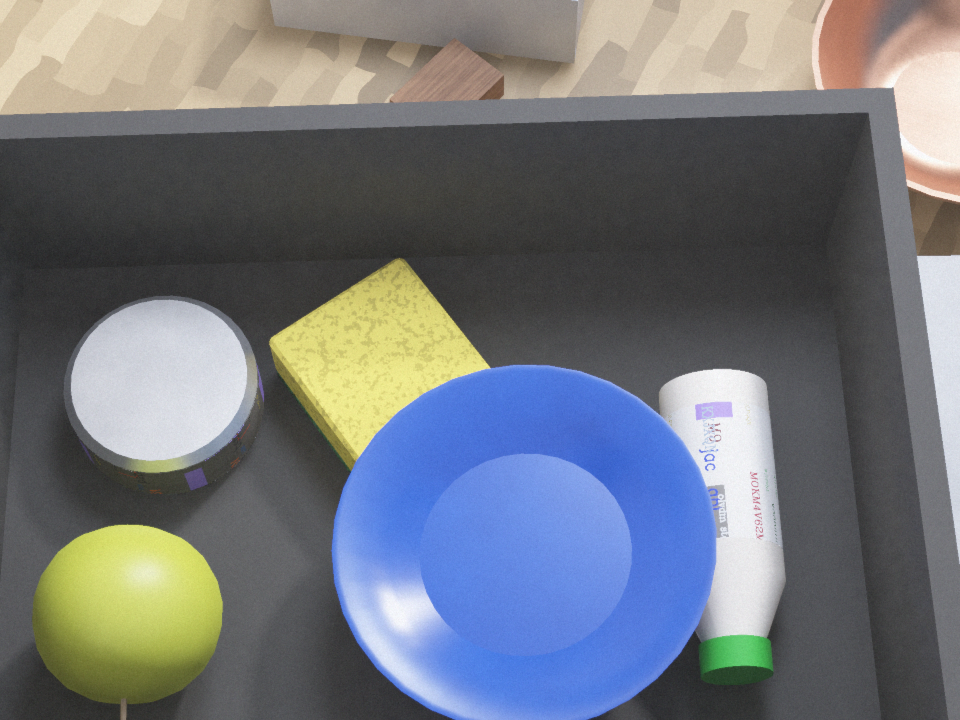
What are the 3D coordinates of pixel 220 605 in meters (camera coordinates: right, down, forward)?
(-0.107, 0.101, 0.798)

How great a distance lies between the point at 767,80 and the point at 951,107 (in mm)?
89

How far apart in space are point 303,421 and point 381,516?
8.7 centimetres

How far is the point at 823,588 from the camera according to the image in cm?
84.0

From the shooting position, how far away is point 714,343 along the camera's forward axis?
889 millimetres

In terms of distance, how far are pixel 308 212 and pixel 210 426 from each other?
0.351 ft

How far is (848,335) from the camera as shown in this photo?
2.825 feet

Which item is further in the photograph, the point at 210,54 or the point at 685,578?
the point at 210,54

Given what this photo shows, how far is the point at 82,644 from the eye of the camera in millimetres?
762

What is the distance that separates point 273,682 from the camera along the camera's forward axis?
0.825 meters

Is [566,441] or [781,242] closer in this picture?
[566,441]

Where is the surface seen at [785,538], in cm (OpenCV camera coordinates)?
(13.4, 7.8, 84.9)

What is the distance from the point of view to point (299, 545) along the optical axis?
0.850 metres

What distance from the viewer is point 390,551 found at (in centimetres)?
80.2

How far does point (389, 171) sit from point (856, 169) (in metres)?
0.201

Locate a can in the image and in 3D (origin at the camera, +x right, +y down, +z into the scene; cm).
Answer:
(164,394), at (-13.7, 1.5, 84.3)

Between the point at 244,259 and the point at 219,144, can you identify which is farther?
the point at 244,259

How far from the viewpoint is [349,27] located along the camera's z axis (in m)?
0.957
